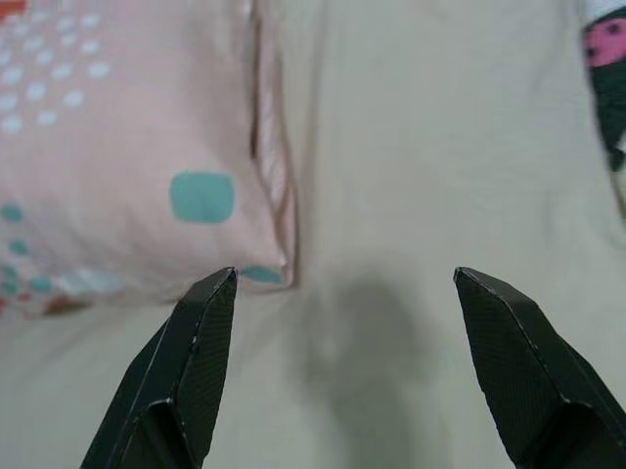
<question>which one is more distant the surface at <388, 270> or the surface at <67, 121>
Tell me briefly.</question>
<answer>The surface at <388, 270> is the more distant one.</answer>
<question>Okay, how far behind the surface at <170, 386> does the surface at <138, 292> sit, in mm? Roughly is fine. Tell me briefly.</question>
<answer>By about 276 mm.</answer>
<question>nearer the camera? the surface at <260, 244> or the surface at <110, 342>
Tell me briefly.</question>
<answer>The surface at <260, 244> is closer to the camera.</answer>
<question>How far is the surface at <138, 292> from the surface at <110, 342>, in mm? Roughly is fine. Tell me briefly.</question>
<answer>Just about 55 mm.</answer>
